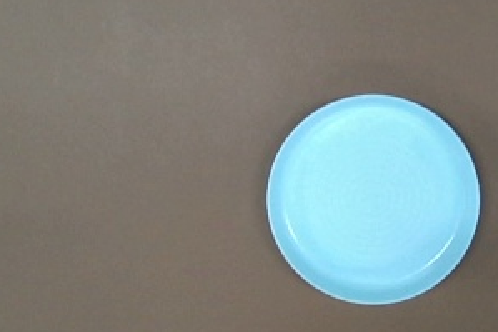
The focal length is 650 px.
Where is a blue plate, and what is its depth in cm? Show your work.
Position in the image: (372, 191)
Edge pixels: (267, 200), (478, 200)
Size in the image = 478 - 267 = 211 px
True size ~ 18.6 cm
Distance = focal length * true size / size in the image = 650 * 18.6 / 211 = 57.3 cm
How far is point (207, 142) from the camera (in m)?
0.59
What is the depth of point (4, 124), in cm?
61.0
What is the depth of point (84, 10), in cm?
58.7
